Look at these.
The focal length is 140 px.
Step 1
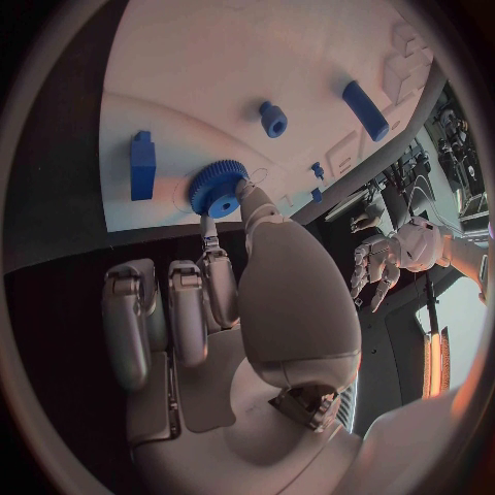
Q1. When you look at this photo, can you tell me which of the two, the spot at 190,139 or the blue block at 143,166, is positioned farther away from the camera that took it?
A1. The spot at 190,139.

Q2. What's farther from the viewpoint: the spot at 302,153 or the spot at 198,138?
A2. The spot at 302,153.

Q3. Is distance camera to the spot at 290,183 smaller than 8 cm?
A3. No.

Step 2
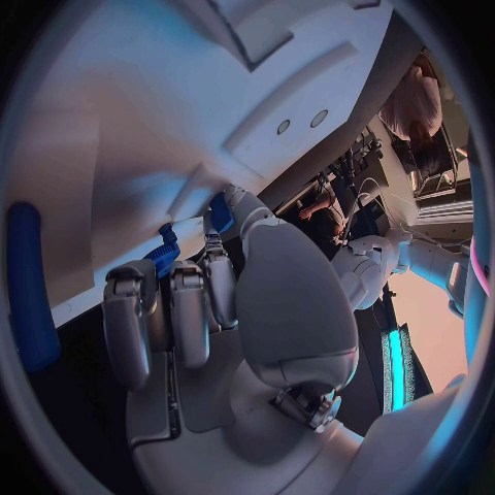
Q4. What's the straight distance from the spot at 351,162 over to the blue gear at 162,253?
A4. 80.9 cm.

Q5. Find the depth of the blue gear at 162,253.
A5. 15.2 cm.

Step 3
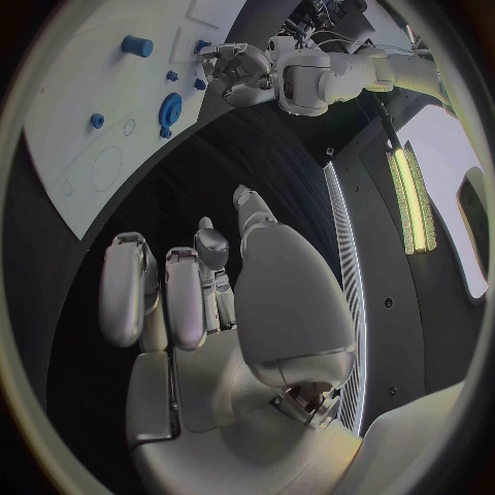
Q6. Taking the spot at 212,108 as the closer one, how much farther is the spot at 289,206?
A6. 74.0 cm.

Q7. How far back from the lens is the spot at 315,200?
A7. 163.1 cm.

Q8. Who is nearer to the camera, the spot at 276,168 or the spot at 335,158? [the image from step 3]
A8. The spot at 276,168.

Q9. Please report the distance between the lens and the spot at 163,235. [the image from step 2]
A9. 12.4 cm.

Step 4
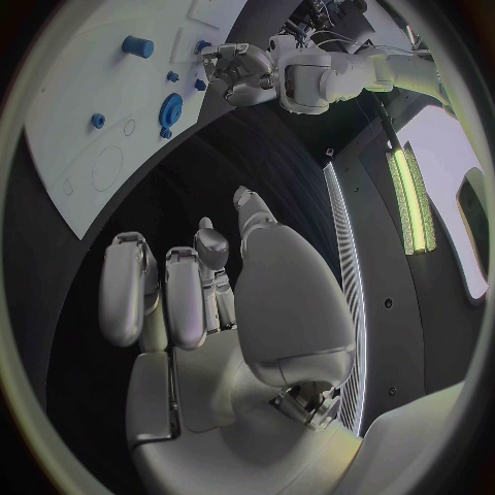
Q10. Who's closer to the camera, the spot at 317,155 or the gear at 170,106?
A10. The gear at 170,106.

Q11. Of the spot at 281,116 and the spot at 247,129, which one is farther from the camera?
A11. The spot at 281,116.

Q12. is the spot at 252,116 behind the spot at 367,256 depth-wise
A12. Yes.

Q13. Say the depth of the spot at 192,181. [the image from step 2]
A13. 9.5 cm.

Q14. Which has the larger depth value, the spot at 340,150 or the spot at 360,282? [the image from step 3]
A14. The spot at 340,150.

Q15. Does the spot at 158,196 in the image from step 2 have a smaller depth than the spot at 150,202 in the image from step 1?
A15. Yes.

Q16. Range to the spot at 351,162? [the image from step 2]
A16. 52.2 cm.

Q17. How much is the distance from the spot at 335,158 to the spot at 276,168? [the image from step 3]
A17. 222.9 cm.

